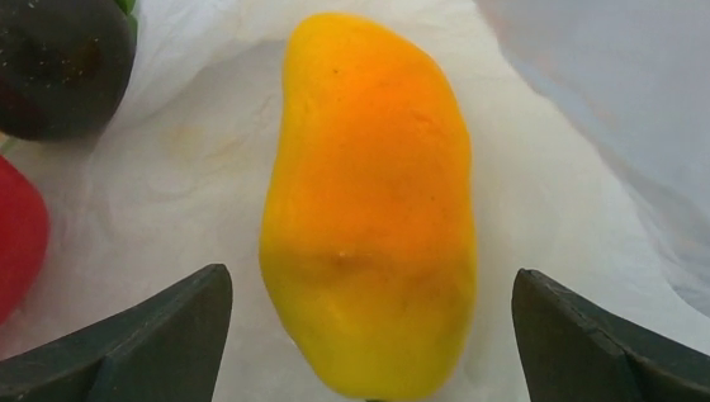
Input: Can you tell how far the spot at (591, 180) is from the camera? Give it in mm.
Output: 191 mm
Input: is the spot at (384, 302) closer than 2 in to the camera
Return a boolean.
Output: False
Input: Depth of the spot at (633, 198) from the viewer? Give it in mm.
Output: 188 mm
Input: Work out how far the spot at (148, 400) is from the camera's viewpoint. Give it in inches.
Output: 3.8 in
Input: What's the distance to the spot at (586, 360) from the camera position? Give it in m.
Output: 0.095 m
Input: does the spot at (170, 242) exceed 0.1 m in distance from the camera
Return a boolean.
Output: True
